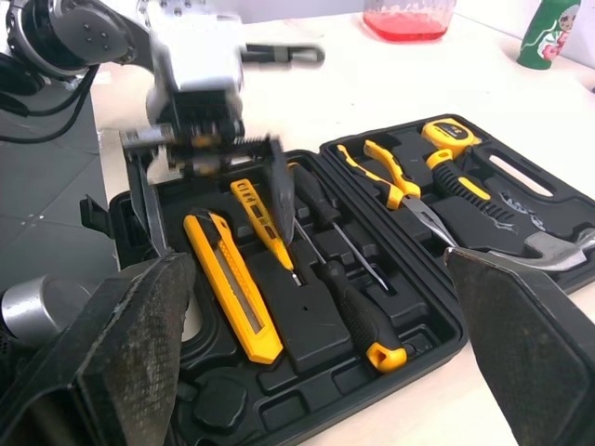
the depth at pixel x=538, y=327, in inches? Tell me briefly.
Along the camera's viewing axis, pixel x=538, y=327 is 2.5 in out.
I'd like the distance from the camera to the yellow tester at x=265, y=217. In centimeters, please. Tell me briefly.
The yellow tester at x=265, y=217 has a depth from the camera of 29.8 cm.
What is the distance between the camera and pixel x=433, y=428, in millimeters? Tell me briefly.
Relative to the camera, pixel x=433, y=428 sits at a depth of 202 mm.
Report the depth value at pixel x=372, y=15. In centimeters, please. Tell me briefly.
Along the camera's viewing axis, pixel x=372, y=15 is 74.1 cm out.
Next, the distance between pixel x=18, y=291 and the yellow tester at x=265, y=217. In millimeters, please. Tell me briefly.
From pixel x=18, y=291 to the yellow tester at x=265, y=217 it is 291 mm.
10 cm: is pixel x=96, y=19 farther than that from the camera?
Yes
